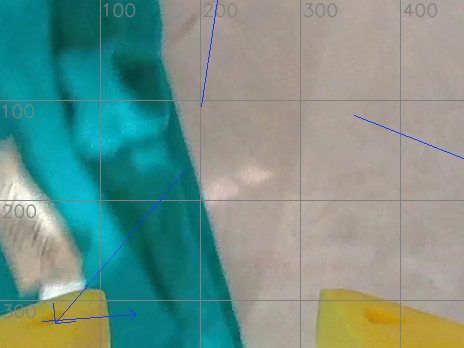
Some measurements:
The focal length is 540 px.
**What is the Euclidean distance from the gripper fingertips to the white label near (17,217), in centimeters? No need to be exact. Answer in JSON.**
{"result_cm": 6}

